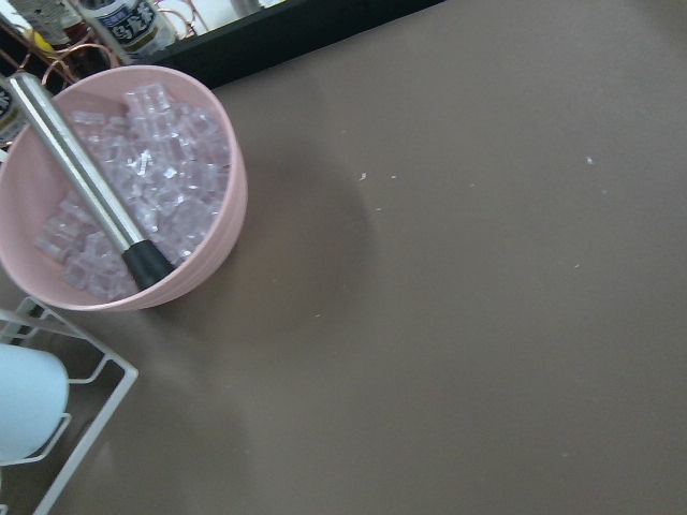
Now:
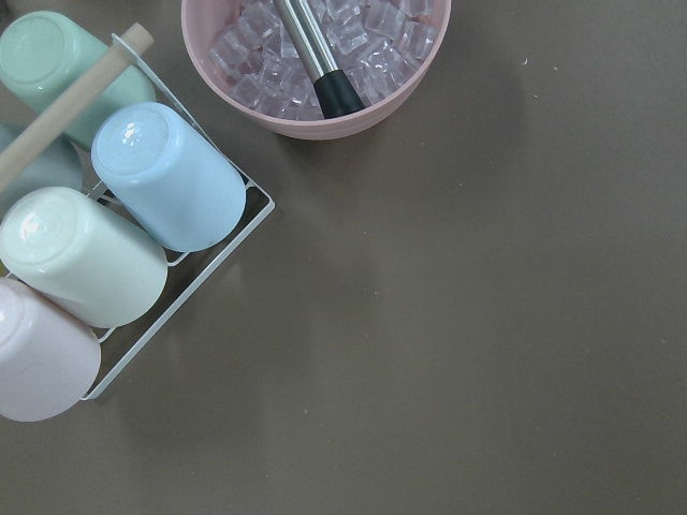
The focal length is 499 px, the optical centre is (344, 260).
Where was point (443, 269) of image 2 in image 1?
[311, 412]
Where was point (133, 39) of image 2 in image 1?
out of view
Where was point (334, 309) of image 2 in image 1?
[204, 478]
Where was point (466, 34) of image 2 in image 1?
[303, 161]
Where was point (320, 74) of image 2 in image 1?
[125, 248]
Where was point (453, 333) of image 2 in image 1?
[329, 484]
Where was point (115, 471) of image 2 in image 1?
out of view
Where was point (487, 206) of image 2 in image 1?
[346, 333]
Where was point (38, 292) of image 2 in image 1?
out of view
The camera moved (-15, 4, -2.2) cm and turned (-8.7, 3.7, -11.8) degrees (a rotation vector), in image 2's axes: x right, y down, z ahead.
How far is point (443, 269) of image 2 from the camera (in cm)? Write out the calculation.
Same point in image 1: (311, 412)
Lens distortion: small
Without the rotation = (311, 412) rotated by (8.7, -3.7, 11.8) degrees = (258, 321)
Parallax in x = 258 - 443 = -185 px
Pixels from centre = 258 - 344 = -86 px
Depth = (focal length · move right - pixels from centre · move ahead) / parallax = (499 · (-15) - (-86) · (-2.2)) / (-185) = (-7485 - 189.2) / (-185) = -7674.2 / (-185) = 41.5 cm
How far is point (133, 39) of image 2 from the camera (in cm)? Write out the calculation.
Same point in image 1: out of view, so can't triangulate
Depth by eye ≈ 27.4 cm
